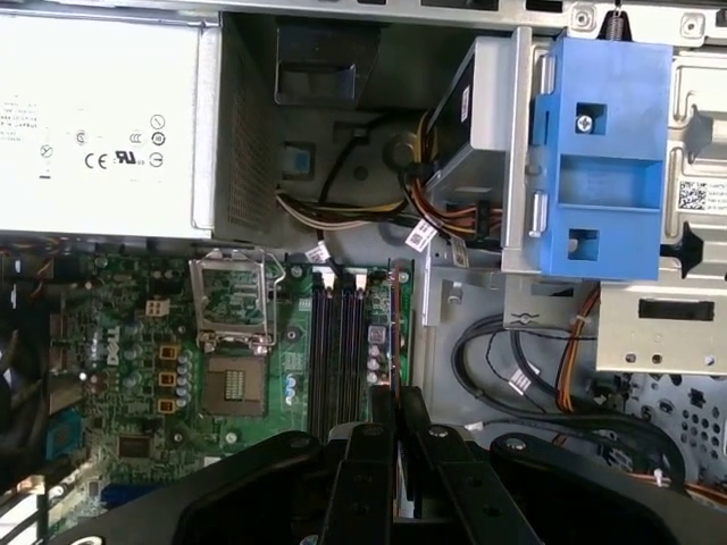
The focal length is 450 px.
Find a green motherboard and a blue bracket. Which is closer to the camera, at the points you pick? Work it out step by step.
Green motherboard: at (173, 403), depth: about 30.0 cm
Blue bracket: at (602, 124), depth: about 15.5 cm
Depths: 15.5 < 30.0
Answer: blue bracket
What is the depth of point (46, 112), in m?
0.159
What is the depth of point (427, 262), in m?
0.312
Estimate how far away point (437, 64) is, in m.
0.203
